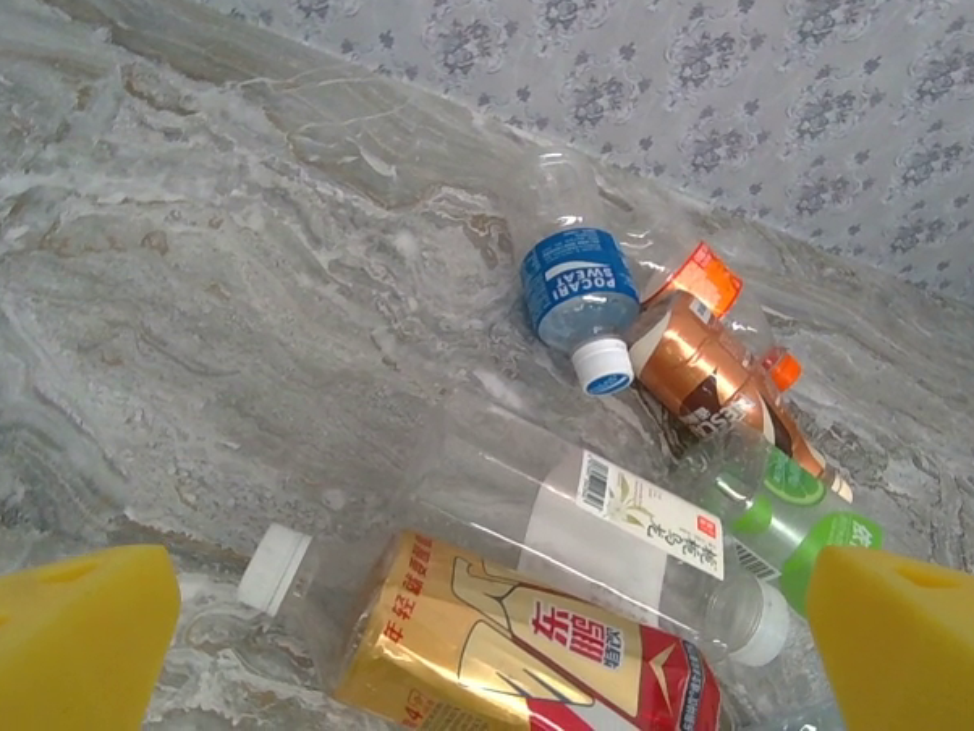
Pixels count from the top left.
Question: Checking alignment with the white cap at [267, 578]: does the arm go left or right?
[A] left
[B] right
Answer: A

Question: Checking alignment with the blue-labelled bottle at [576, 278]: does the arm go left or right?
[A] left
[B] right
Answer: B

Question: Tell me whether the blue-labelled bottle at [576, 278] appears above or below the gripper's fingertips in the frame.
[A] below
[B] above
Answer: B

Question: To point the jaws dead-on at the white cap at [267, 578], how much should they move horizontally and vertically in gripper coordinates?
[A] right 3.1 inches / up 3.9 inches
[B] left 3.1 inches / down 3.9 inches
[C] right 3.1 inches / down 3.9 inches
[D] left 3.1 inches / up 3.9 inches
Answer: B

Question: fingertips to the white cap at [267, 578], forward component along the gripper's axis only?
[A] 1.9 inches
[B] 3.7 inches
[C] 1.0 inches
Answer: B

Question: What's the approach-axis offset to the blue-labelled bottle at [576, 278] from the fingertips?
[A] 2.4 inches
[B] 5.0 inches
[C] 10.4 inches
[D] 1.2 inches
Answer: C

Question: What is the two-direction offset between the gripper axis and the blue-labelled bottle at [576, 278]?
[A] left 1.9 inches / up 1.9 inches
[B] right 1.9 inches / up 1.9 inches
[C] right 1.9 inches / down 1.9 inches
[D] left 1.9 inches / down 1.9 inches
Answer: C

